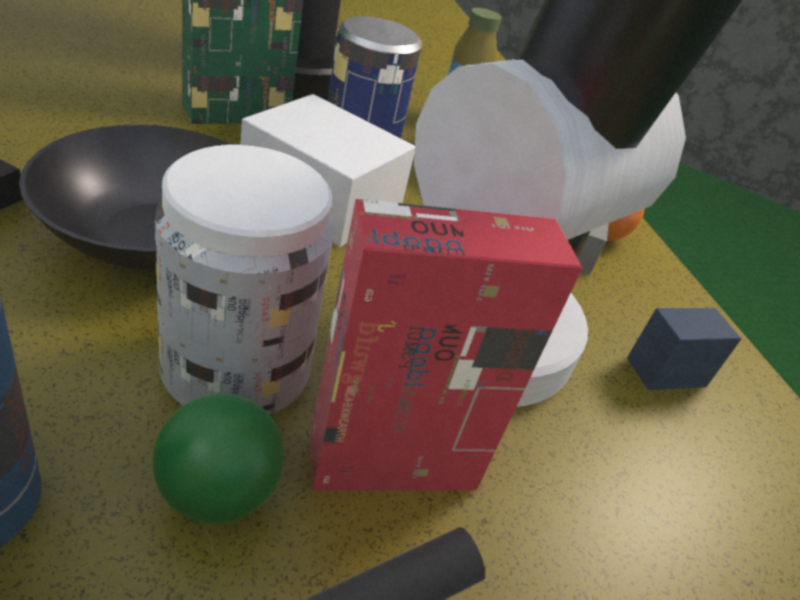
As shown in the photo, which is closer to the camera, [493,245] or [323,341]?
[493,245]

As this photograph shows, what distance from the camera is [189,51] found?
0.58 metres

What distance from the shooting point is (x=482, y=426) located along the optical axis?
33.3 centimetres

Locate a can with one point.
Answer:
(375, 71)

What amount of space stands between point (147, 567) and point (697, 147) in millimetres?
3061

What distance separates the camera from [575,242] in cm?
38.3

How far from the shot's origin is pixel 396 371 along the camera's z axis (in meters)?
0.30

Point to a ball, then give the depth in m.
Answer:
(218, 458), 0.290 m

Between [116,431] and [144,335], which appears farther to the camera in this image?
[144,335]

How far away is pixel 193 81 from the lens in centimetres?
59.0

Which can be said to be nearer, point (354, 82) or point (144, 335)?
point (144, 335)

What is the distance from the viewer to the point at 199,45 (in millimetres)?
572

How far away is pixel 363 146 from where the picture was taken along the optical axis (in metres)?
0.52

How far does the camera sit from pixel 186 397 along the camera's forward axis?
1.186ft

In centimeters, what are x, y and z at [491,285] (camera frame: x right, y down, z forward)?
(3.7, -0.6, 27.2)

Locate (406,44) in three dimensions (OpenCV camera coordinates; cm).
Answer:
(0.5, -21.6, 57.0)

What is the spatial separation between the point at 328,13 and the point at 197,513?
0.54 metres

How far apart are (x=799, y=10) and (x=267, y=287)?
2893 millimetres

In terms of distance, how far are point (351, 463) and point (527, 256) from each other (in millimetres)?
142
